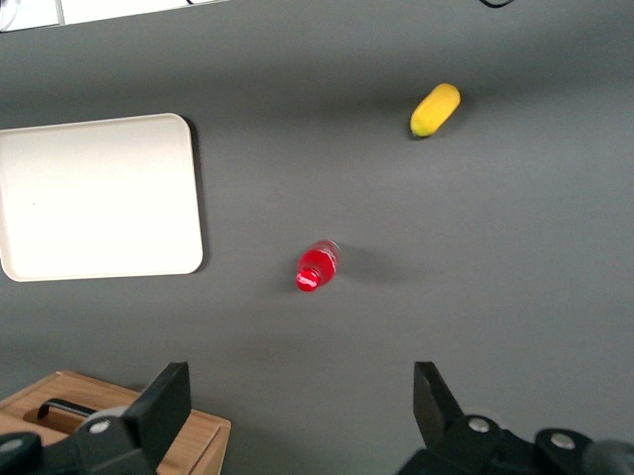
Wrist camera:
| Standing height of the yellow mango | 1.9 inches. |
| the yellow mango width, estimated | 1.7 inches. |
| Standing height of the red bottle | 7.3 inches. |
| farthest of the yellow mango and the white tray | The white tray. |
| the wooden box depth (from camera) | 22.8 inches. |
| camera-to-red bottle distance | 19.1 inches. |
